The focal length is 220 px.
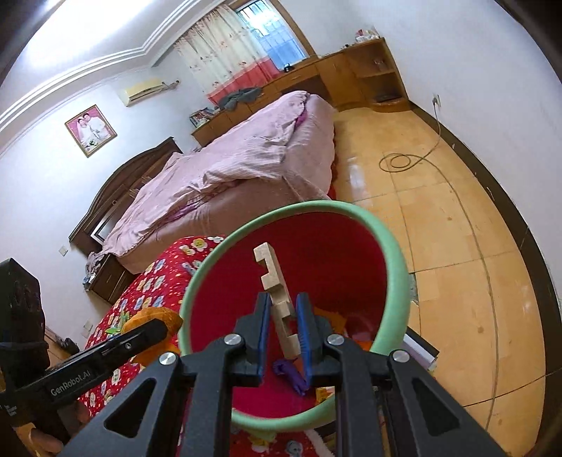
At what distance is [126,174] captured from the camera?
6.738 ft

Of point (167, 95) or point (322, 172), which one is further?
point (167, 95)

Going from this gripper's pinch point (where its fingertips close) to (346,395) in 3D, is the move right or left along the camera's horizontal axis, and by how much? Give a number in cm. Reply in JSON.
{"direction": "right", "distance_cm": 1.8}

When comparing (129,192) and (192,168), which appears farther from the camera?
(129,192)

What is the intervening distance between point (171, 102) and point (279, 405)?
411.5cm

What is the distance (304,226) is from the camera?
0.265 meters

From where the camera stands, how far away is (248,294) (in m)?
0.308

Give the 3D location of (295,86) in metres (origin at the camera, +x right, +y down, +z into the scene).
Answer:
(0.189, -2.117, 2.322)

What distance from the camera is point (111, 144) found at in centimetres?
187.9

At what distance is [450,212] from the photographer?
0.733 m

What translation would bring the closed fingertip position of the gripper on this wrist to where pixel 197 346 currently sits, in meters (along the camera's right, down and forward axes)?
(-0.098, 0.082, 0.087)

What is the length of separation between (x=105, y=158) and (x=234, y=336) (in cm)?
297.5

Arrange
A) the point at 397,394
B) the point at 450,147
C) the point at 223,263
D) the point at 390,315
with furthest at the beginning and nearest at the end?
the point at 450,147 > the point at 223,263 > the point at 390,315 > the point at 397,394

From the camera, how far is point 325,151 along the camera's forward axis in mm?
1184

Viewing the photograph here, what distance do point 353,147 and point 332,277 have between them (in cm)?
156.5

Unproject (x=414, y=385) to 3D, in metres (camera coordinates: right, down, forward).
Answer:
(0.046, 0.049, 0.053)

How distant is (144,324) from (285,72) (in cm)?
333.6

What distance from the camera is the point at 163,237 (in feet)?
3.675

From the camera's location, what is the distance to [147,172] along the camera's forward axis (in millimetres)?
2298

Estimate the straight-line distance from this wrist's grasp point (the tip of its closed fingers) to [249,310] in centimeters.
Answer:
20.0

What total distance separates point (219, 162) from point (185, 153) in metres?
2.769

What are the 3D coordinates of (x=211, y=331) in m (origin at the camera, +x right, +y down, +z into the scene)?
(-0.090, 0.111, 0.251)

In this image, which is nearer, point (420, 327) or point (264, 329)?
point (264, 329)

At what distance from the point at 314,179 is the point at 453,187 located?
0.728m

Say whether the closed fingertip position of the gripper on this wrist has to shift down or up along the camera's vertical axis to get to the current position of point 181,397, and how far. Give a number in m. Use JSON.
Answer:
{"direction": "down", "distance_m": 0.019}

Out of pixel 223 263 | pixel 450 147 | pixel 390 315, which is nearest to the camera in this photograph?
pixel 390 315

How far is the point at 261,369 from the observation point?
2.71 inches
